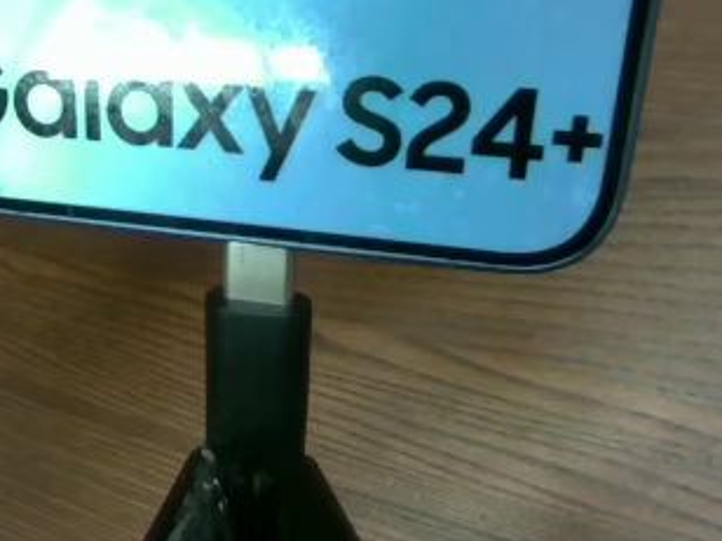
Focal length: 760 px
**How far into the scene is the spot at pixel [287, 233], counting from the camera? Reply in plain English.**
The camera is separated from the spot at pixel [287, 233] by 0.079 meters.

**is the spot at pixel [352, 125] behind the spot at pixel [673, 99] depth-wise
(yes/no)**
No.

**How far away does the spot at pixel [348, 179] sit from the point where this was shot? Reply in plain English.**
Measured from the camera, the spot at pixel [348, 179] is 0.077 meters away.

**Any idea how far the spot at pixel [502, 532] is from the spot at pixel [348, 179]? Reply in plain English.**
In the real scene, the spot at pixel [502, 532] and the spot at pixel [348, 179] are separated by 0.286 meters, point to point.

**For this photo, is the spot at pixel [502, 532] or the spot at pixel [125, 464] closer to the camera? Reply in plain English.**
The spot at pixel [502, 532] and the spot at pixel [125, 464] differ in depth, and the closer of them is the spot at pixel [502, 532].

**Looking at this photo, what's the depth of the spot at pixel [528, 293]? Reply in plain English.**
Relative to the camera, the spot at pixel [528, 293] sits at a depth of 0.354 meters.

